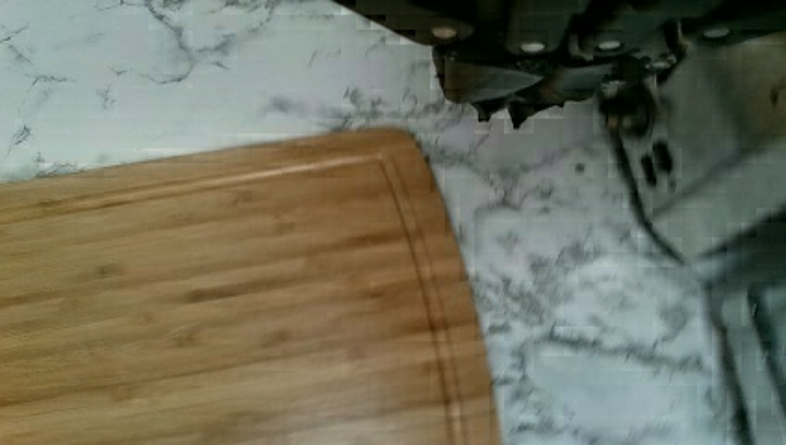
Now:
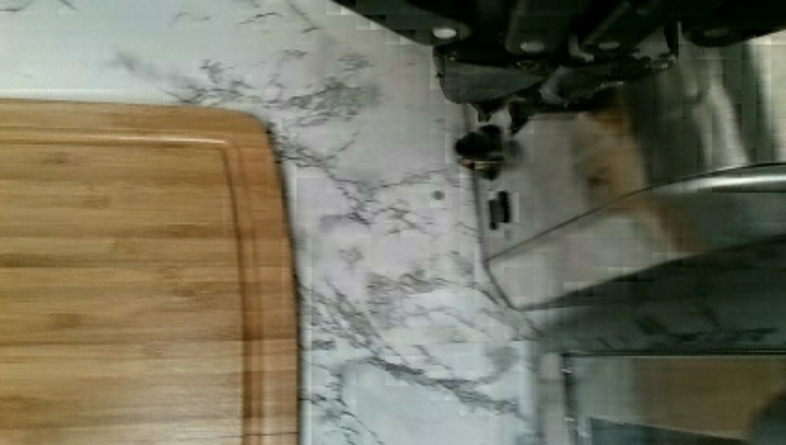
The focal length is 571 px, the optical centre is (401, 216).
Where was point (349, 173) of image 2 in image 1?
[490, 164]
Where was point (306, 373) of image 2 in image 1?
[489, 357]
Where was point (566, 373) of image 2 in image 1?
[755, 314]
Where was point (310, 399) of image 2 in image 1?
[497, 383]
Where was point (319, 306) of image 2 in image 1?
[488, 294]
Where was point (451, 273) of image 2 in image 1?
[608, 242]
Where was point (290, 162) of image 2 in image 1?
[436, 165]
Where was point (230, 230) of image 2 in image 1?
[401, 234]
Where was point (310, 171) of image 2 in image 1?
[455, 169]
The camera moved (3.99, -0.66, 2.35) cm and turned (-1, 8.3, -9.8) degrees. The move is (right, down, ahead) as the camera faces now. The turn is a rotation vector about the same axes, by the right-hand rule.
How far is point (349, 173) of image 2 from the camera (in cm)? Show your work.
Match in image 1: (490, 164)
Lens distortion: small
With the camera's turn undone = (490, 164) rotated by (1, -8.3, 9.8) degrees = (415, 163)
Shift in x = 415 - 349 = 66 px
Pixels from centre = 415 - 401 = 14 px
Depth = (focal length · move right - pixels from centre · move ahead) / shift = (571 · 3.99 - 14 · 2.35) / 66 = (2278.29 - 32.9) / 66 = 2245.39 / 66 = 34.0 cm
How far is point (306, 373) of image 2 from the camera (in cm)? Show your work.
Match in image 1: (489, 357)
Lens distortion: small
With the camera's turn undone = (489, 357) rotated by (1, -8.3, 9.8) degrees = (382, 351)
Shift in x = 382 - 306 = 76 px
Pixels from centre = 382 - 401 = -19 px
Depth = (focal length · move right - pixels from centre · move ahead) / shift = (571 · 3.99 - (-19) · 2.35) / 76 = (2278.29 - (-44.65)) / 76 = 2322.94 / 76 = 30.6 cm
